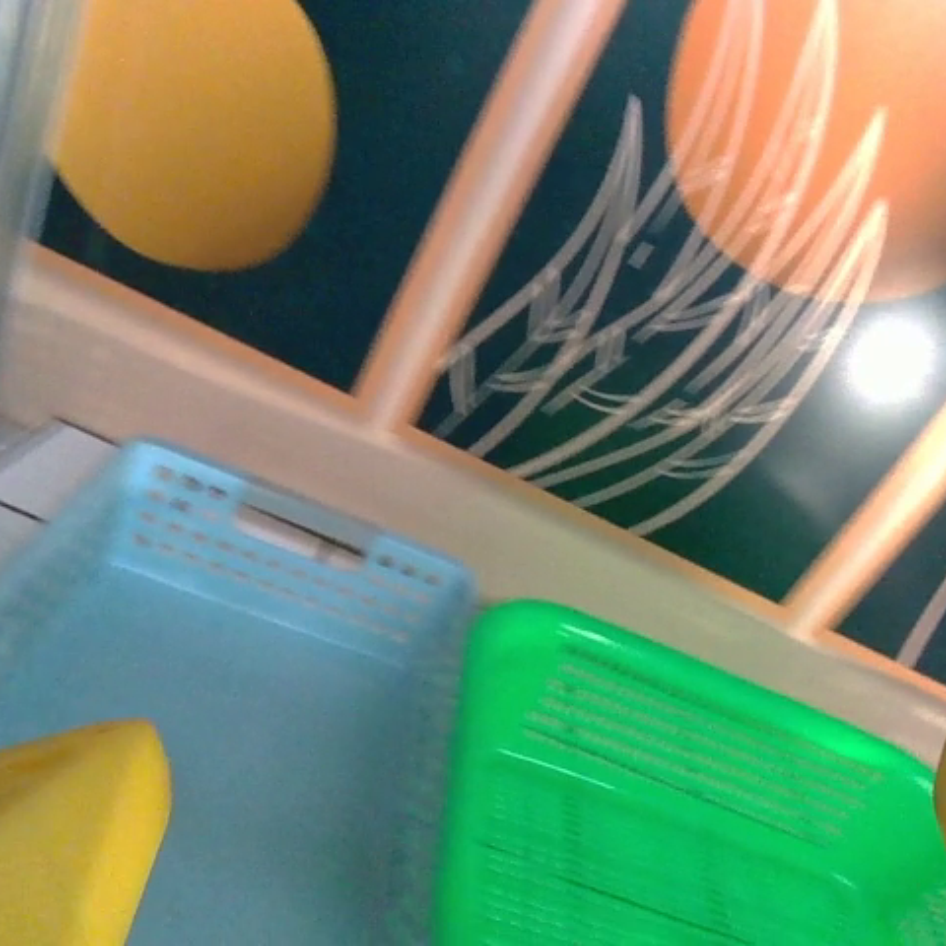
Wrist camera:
* **lateral move to align with the blue basket seen at (286, 635):** Left 15 centimeters.
* **fingertip plane to the green basket seen at (645, 799):** 29 centimeters.
* **sideways offset of the green basket seen at (645, 799) from fingertips:** Right 7 centimeters.
* **the blue basket seen at (286, 635) forward offset from the jaw tips along the gripper's pointing direction:** 30 centimeters.
* **Image up/down needed from the gripper's centerline for the green basket seen at (645, 799):** Down.
